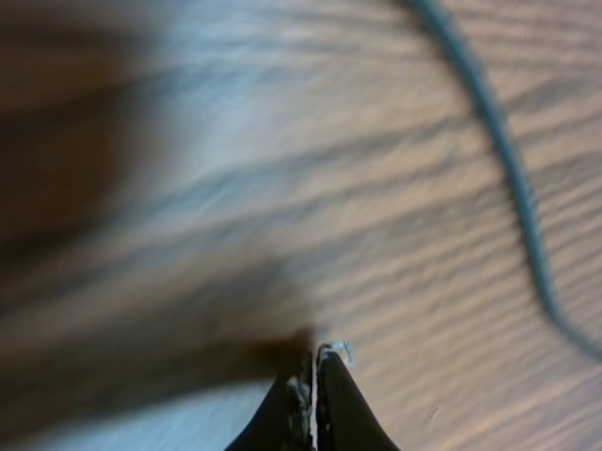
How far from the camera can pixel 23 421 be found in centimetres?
7.4

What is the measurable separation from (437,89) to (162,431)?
9.7 cm

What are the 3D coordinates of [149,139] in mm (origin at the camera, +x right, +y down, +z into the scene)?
(-25, -14, 69)

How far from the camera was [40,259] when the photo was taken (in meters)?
0.067

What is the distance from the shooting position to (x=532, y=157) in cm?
11.5

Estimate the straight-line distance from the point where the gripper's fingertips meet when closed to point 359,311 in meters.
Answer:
0.018

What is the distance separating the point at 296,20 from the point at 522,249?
3.95 inches

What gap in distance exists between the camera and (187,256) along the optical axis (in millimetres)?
78

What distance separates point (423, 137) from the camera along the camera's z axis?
95 millimetres

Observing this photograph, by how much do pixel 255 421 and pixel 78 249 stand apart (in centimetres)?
4.0

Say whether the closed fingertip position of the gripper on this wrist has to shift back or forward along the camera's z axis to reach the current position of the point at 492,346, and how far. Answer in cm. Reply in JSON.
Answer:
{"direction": "forward", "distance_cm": 4.1}

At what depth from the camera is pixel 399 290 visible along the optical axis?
107 millimetres

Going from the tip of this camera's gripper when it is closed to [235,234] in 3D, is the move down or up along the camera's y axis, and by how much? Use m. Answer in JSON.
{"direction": "up", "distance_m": 0.032}

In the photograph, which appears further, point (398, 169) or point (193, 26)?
point (398, 169)

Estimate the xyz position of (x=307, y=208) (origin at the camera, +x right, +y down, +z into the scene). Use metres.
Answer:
(0.002, -0.004, 0.087)

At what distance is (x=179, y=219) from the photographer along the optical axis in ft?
0.248

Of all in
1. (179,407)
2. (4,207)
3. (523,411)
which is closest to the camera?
(4,207)

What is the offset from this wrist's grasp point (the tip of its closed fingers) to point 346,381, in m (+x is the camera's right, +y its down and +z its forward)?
(0.005, -0.005, -0.020)

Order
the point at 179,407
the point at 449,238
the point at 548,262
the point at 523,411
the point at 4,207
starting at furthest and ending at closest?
the point at 523,411 > the point at 548,262 > the point at 449,238 > the point at 179,407 > the point at 4,207

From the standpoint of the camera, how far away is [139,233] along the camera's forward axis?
0.240 ft

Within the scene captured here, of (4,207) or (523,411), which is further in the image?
(523,411)

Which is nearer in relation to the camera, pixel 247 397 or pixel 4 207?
pixel 4 207

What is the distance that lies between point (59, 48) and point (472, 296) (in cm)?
11.7

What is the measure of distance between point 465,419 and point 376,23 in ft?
0.440

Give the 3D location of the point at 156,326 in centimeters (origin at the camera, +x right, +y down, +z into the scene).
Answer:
(-2.8, 1.9, 8.0)

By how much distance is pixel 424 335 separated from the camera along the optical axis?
4.63 inches

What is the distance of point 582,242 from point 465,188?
71 millimetres
